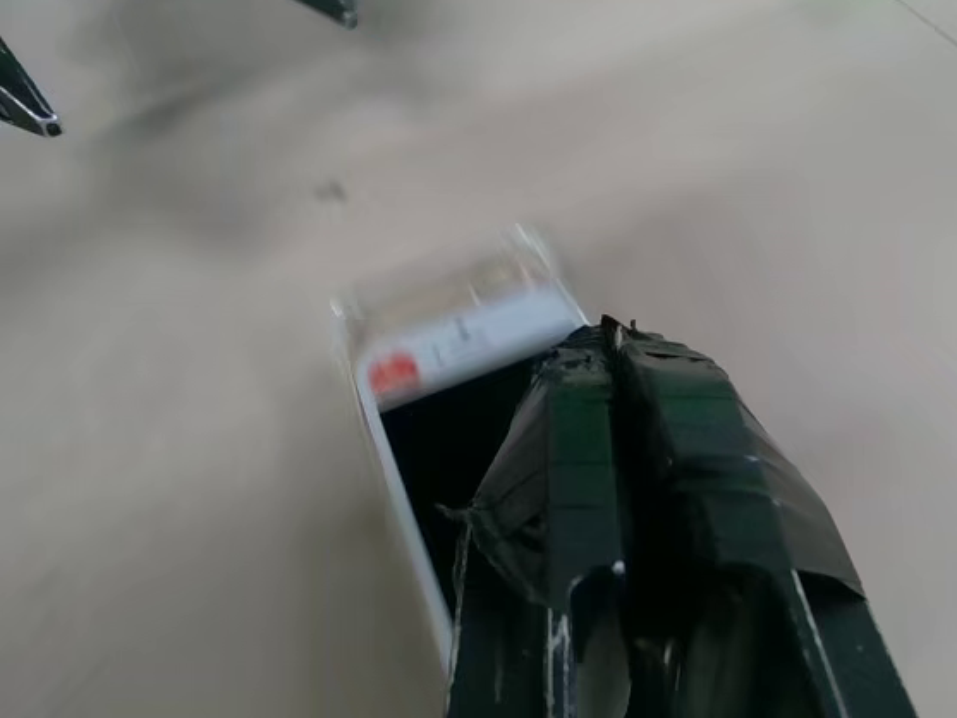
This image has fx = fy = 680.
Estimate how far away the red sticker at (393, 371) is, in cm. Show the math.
Real size ≈ 1.3 cm
Opposite edges: (368, 377), (418, 367)
Size in pixels = √((418 − 368)² + (377 − 367)²) = 51 px
Distance from the camera = focal length × real size / size in pixels = 680 × 1.3 / 51 = 17.3 cm
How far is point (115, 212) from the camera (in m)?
0.191
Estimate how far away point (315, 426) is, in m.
0.161
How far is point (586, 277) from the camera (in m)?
0.180
